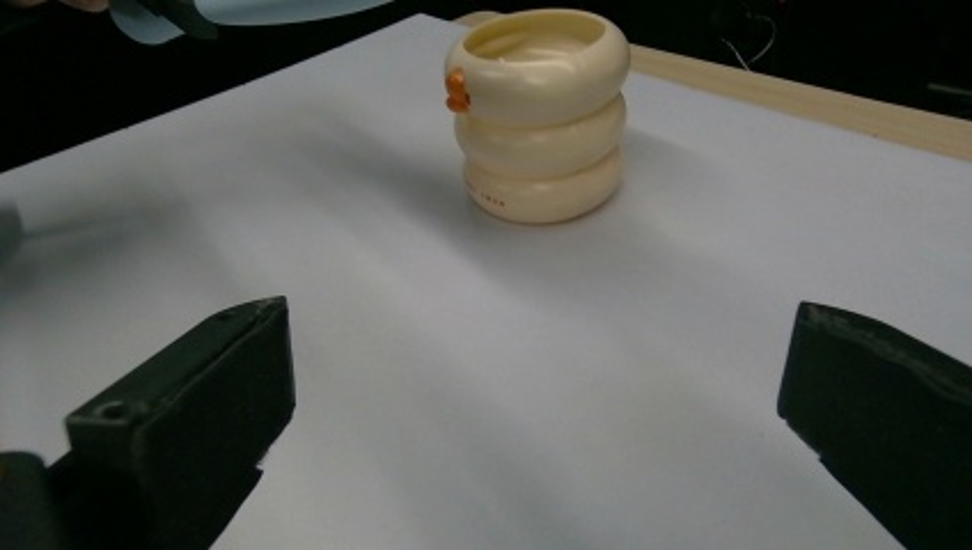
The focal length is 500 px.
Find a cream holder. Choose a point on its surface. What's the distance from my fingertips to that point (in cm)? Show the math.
Where the fingertips would meet: at (524, 313), depth ≈ 11.2 cm
Cream holder: at (537, 65), depth ≈ 24.1 cm
Ahead = object depth - fingertip depth = 24.1 - 11.2 = 12.9 cm
Right of the fingertips ≈ 1.7 cm
Down from the fingertips ≈ -11.1 cm
Distance = sqrt(ahead^2 + right^2 + down^2) = sqrt(12.9^2 + 1.7^2 + (-11.1)^2) = 17.1 cm
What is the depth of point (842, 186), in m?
0.295
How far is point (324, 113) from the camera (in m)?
0.468
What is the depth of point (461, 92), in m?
0.259
